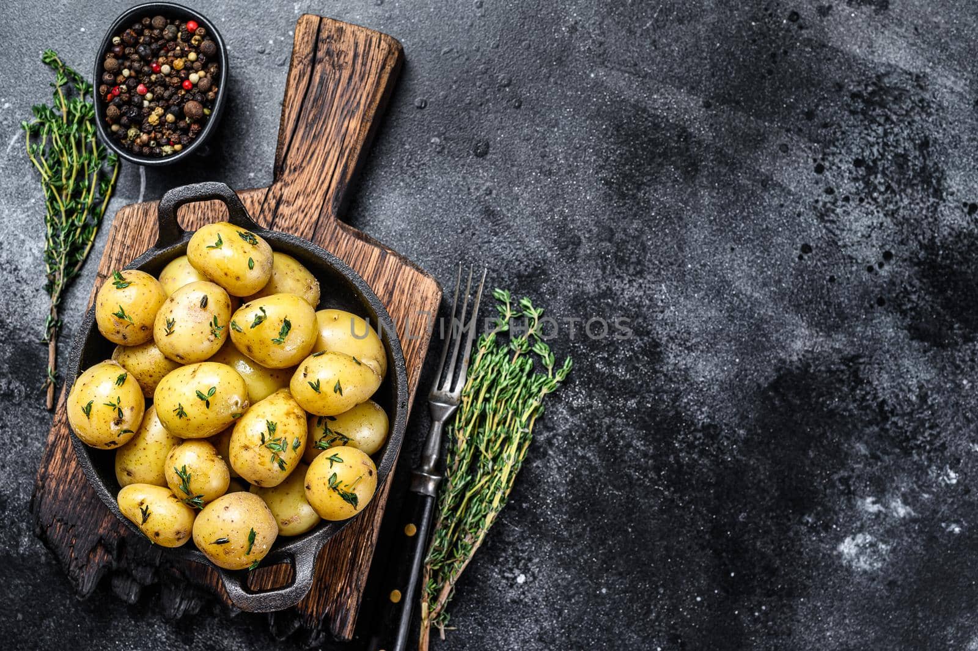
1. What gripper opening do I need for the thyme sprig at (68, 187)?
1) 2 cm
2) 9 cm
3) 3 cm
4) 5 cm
4
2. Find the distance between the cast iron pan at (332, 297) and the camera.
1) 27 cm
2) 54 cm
2
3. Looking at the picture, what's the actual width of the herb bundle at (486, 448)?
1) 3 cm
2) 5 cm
2
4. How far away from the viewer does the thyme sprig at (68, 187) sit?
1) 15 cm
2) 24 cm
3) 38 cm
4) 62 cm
4
